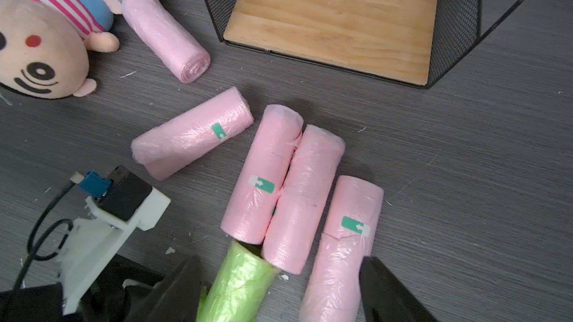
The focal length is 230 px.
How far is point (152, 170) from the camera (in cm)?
25.8
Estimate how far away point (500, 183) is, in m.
0.271
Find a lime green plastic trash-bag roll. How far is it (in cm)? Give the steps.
Pixel: (244, 278)
Opposite edges: (210, 288), (257, 310)
Size in the image = sqrt((257 - 210)^2 + (310 - 288)^2) = 52 px
Real size: about 5.1 cm
Depth = focal length * real size / size in the image = 230 * 5.1 / 52 = 22.6 cm
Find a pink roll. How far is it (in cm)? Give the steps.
Pixel: (251, 204)
Opposite edges: (243, 166), (283, 181)
Size in the image = sqrt((283 - 243)^2 + (181 - 166)^2) = 43 px
Real size: about 4.7 cm
Depth = focal length * real size / size in the image = 230 * 4.7 / 43 = 25.1 cm
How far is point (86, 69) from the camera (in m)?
0.319
